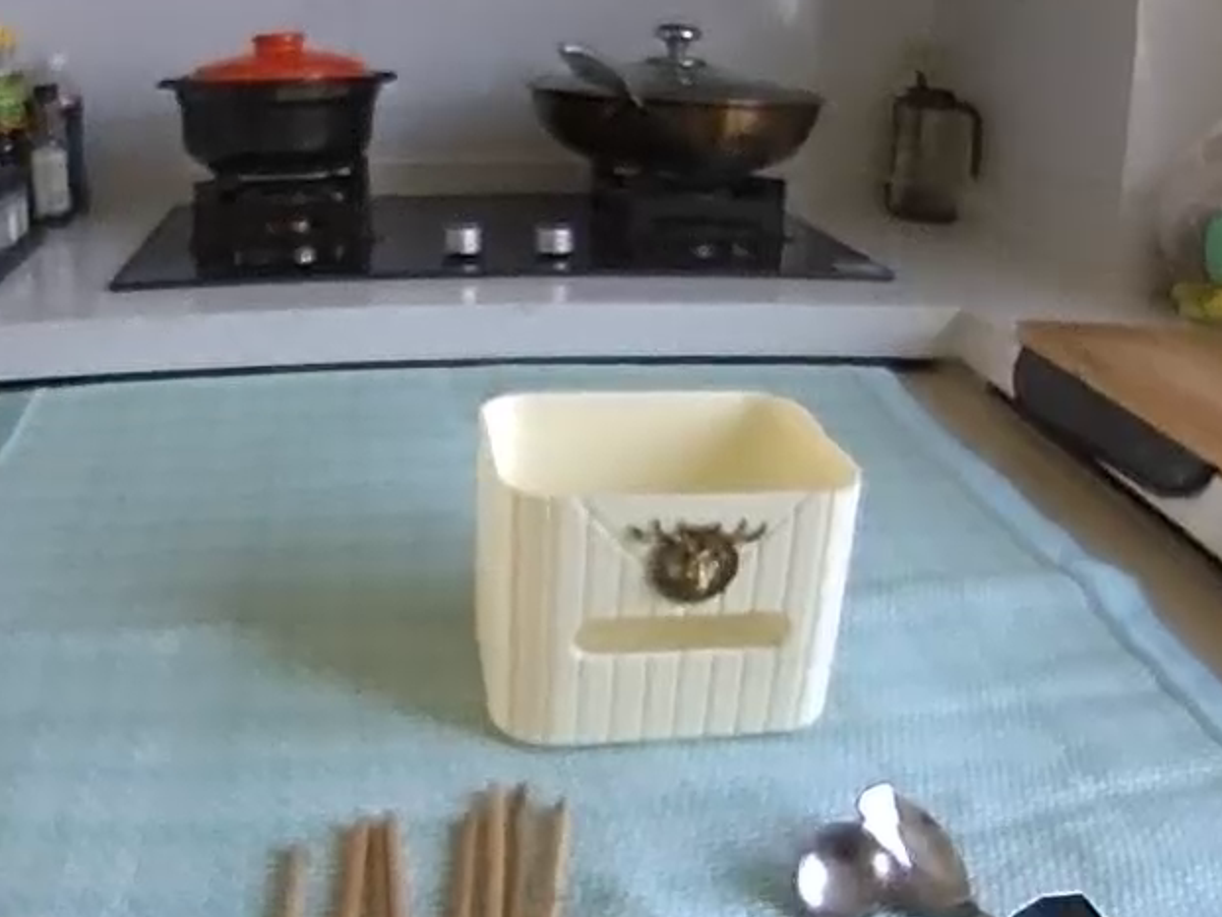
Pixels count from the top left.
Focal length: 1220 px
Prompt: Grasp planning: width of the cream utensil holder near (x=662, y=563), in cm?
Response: 16.2 cm

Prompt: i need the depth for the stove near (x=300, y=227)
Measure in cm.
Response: 119.3 cm

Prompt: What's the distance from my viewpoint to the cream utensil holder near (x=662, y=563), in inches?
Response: 19.8 in

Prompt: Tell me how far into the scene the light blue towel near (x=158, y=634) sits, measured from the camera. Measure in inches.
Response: 24.9 in

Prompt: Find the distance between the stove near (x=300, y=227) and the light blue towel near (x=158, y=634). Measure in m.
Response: 0.675 m

